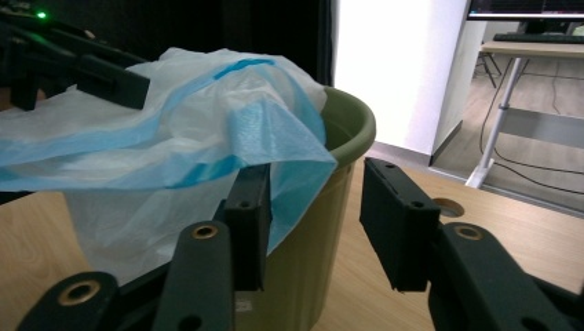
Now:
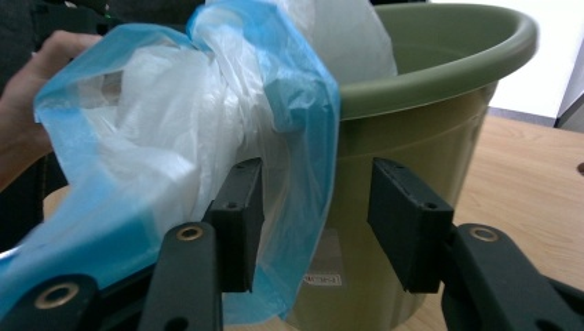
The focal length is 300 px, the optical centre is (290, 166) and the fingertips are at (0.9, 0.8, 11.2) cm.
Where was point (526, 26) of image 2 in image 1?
[371, 122]
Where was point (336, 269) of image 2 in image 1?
[248, 298]
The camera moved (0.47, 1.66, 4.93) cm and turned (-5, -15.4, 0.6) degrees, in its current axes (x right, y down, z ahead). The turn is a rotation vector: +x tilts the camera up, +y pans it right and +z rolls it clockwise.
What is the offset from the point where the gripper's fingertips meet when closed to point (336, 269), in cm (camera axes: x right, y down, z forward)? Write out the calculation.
Same point in image 1: (248, 298)
Lens distortion: small
Without the rotation = (248, 298) rotated by (5, 15.4, -0.6) degrees = (330, 268)
Parallax in x = 330 - 336 = -6 px, too small to triangulate
Depth ≈ 16.6 cm
Right of the camera = (x - centre x) × depth / focal length = (336 - 290) × 16.6 / 300 = 2.5 cm
Down from the camera = (y - centre y) × depth / focal length = (269 - 166) × 16.6 / 300 = 5.7 cm
Offset = (right, down, depth) - fingertips = (2.5, 5.7, 16.6) - (0.9, 0.8, 11.2) = (1.6, 4.9, 5.4) cm
Between the fingers? no
